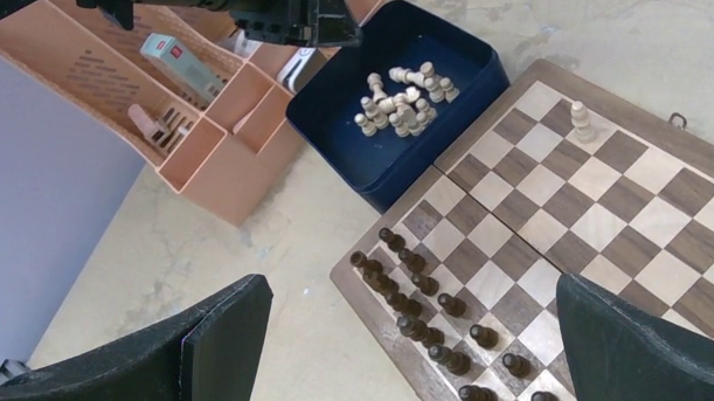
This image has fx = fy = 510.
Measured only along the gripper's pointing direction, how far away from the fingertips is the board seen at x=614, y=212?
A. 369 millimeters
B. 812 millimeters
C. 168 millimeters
C

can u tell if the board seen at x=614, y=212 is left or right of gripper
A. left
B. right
B

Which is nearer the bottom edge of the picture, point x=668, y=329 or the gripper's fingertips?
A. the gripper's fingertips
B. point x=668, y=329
B

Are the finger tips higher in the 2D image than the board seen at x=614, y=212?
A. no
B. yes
A

